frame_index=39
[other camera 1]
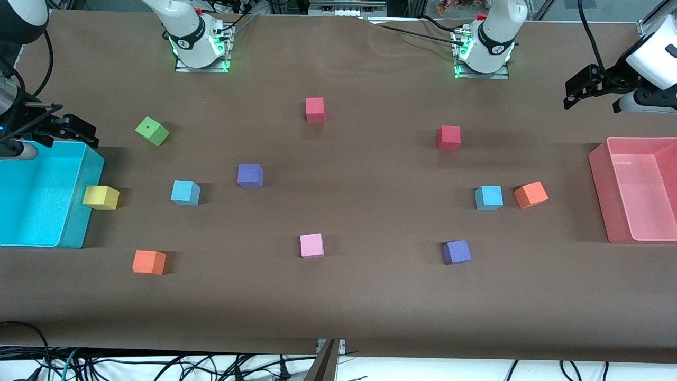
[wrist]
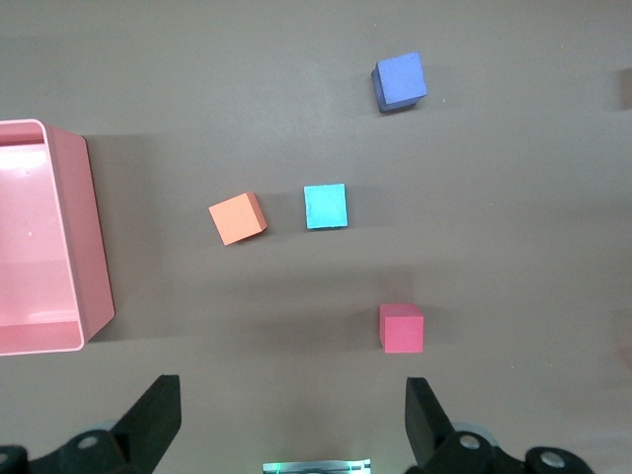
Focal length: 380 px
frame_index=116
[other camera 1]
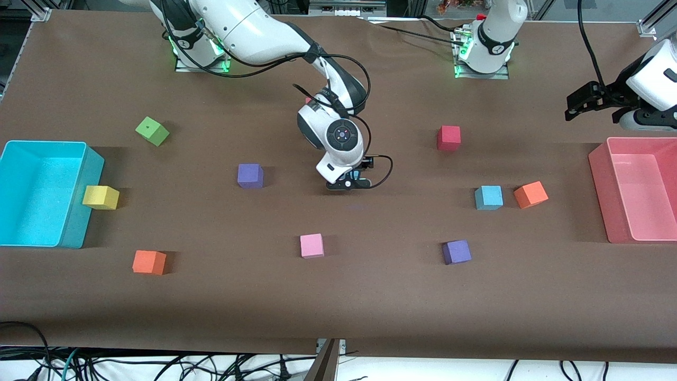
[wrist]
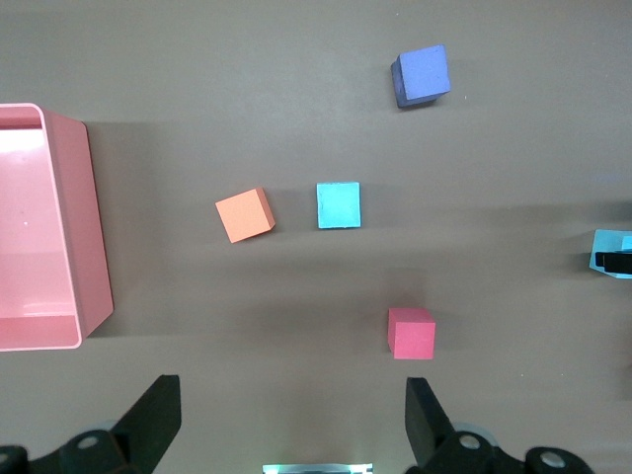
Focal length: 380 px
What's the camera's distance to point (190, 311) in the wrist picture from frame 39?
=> Around 64.2 centimetres.
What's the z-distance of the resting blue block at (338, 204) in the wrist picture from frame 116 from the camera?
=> Around 52.9 centimetres.
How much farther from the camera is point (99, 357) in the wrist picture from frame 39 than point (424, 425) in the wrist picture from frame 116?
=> 53.4 centimetres.
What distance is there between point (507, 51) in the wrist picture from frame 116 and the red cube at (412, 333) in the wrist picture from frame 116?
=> Around 42.7 centimetres.
